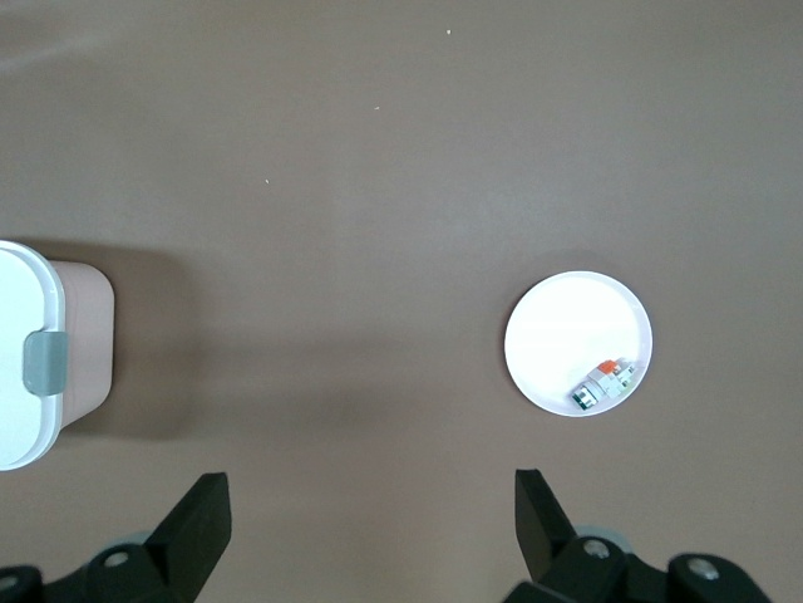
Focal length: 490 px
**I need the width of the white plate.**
roughly 185 mm

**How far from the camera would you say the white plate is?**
The camera is 617 mm from the white plate.

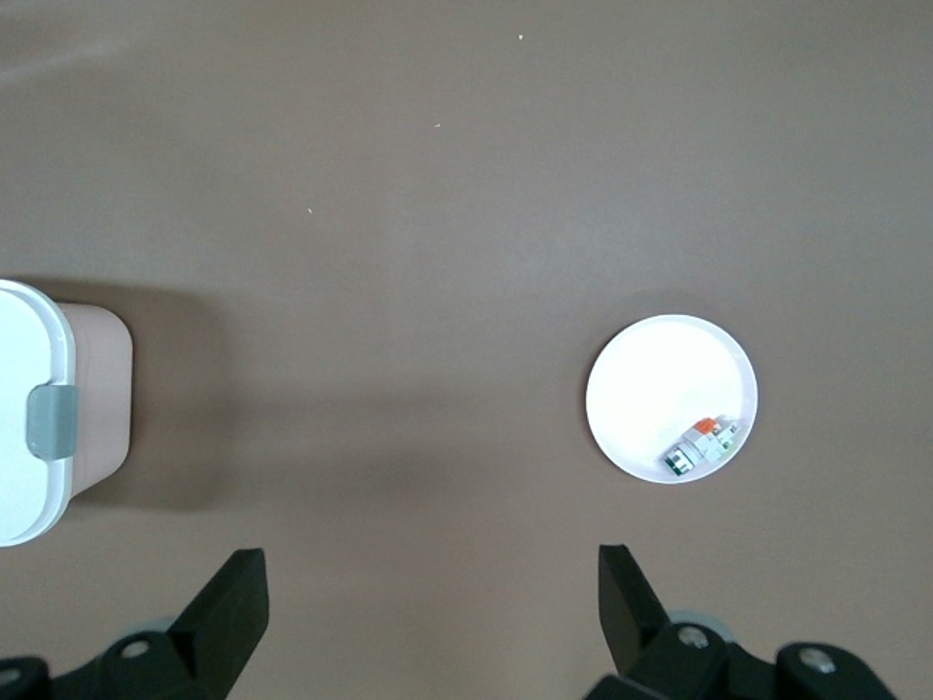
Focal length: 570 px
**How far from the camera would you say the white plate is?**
The camera is 617 mm from the white plate.

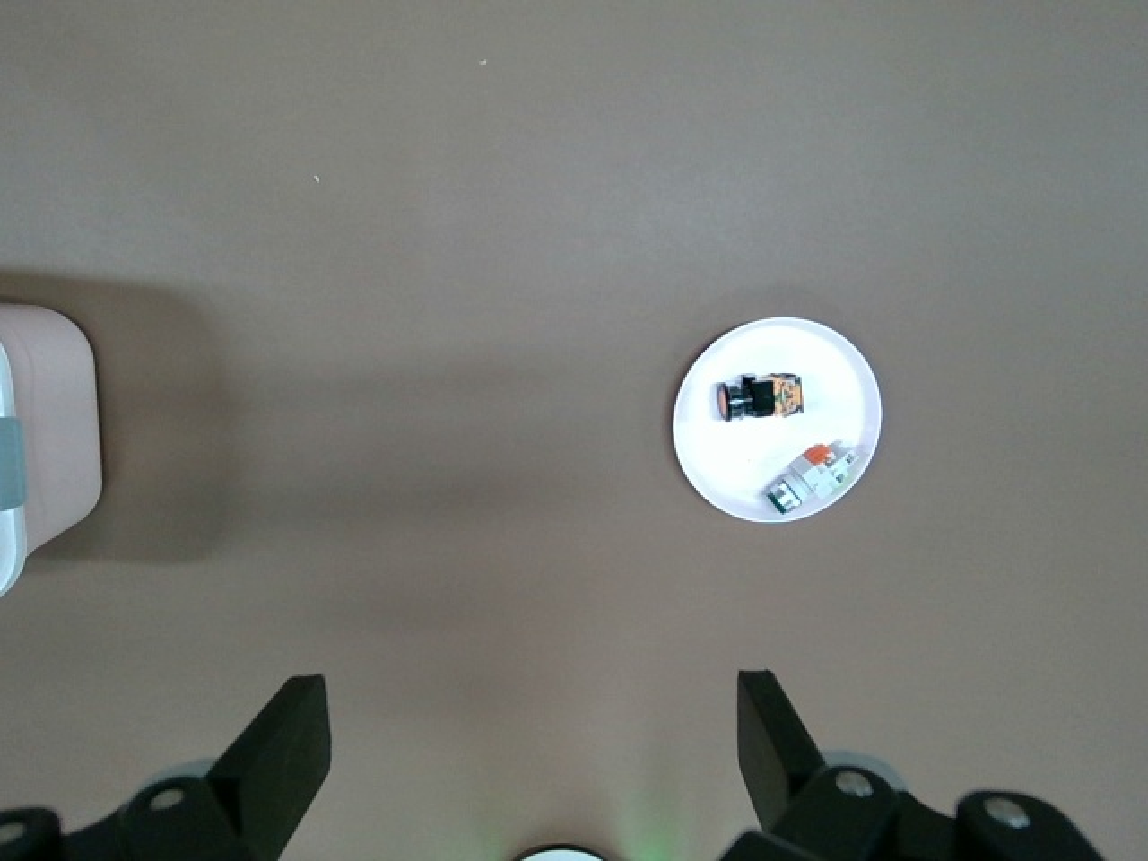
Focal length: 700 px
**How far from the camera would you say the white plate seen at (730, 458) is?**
The camera is 630 mm from the white plate seen at (730, 458).

